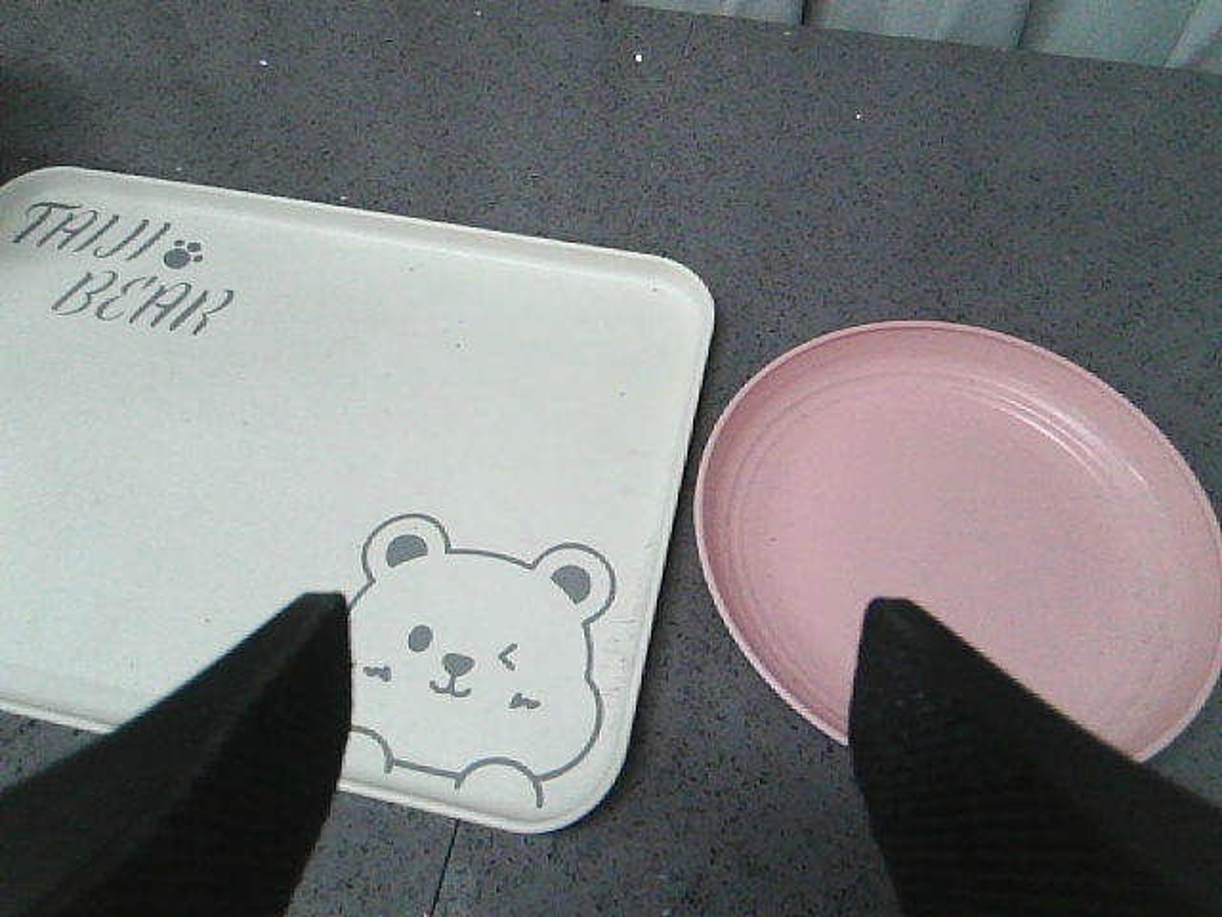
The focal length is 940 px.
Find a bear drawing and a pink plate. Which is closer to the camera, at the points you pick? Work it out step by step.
Bear drawing: pixel (472, 644), depth ≈ 36.6 cm
Pink plate: pixel (951, 469), depth ≈ 40.5 cm
Compare the depths: 36.6 < 40.5
Closer to the camera: bear drawing
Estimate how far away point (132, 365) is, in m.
0.444
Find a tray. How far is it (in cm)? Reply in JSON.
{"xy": [273, 400], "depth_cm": 43.2}
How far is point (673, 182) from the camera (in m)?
0.515
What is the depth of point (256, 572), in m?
0.385
